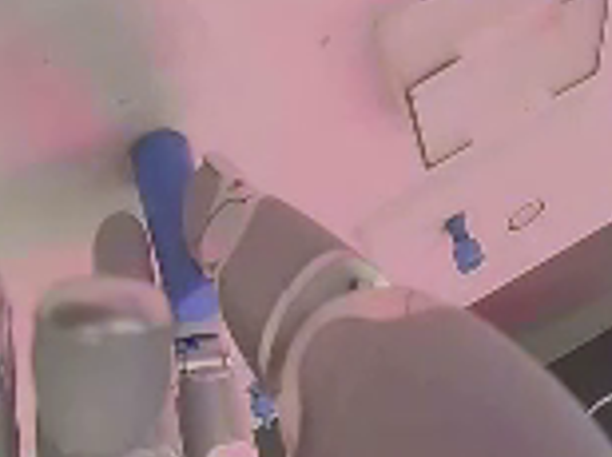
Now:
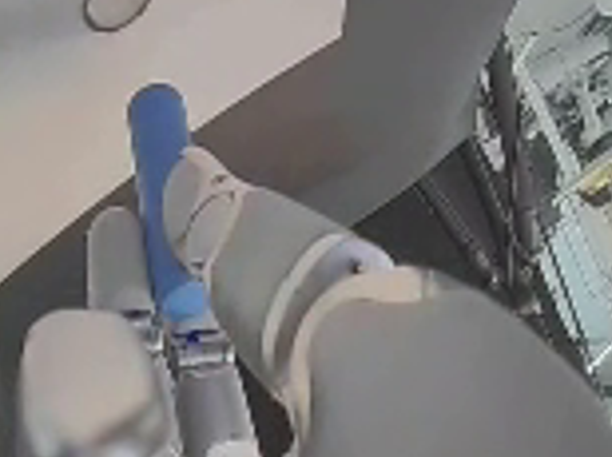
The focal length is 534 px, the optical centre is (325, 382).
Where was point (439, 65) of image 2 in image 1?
out of view
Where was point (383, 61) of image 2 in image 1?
out of view
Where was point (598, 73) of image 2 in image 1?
out of view
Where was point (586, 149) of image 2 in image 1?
out of view
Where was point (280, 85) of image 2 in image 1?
[569, 249]
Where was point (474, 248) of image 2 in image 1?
out of view
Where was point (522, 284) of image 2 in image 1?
out of view
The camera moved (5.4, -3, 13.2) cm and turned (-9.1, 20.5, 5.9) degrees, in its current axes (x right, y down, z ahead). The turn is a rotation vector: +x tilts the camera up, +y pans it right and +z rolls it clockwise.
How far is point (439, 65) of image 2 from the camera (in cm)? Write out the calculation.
Same point in image 1: out of view, so can't triangulate
Estimated depth: about 35.2 cm
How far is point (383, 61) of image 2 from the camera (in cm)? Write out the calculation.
Same point in image 1: out of view, so can't triangulate
Estimated depth: about 29.6 cm
